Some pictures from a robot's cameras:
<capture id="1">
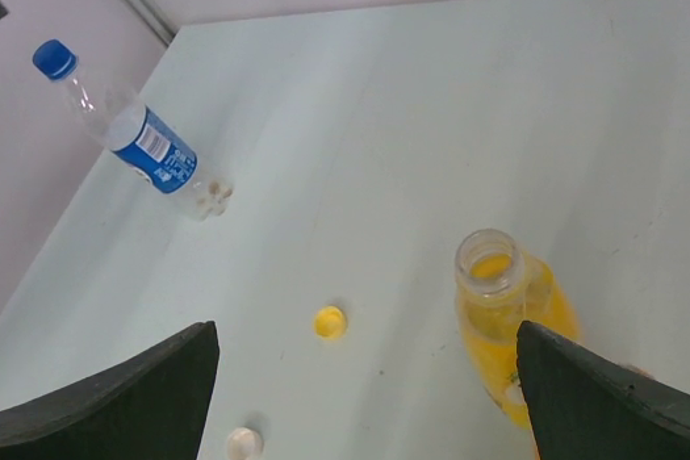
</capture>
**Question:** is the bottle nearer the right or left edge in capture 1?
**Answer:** Left.

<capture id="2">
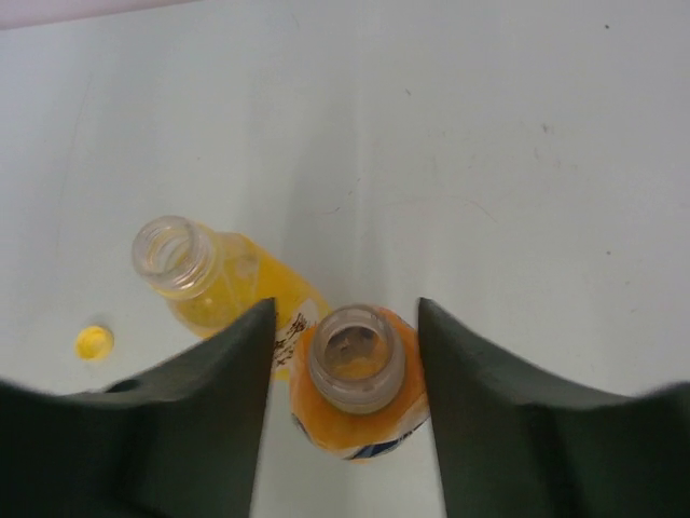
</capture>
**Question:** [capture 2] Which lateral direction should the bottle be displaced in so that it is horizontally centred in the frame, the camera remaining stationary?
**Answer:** Right.

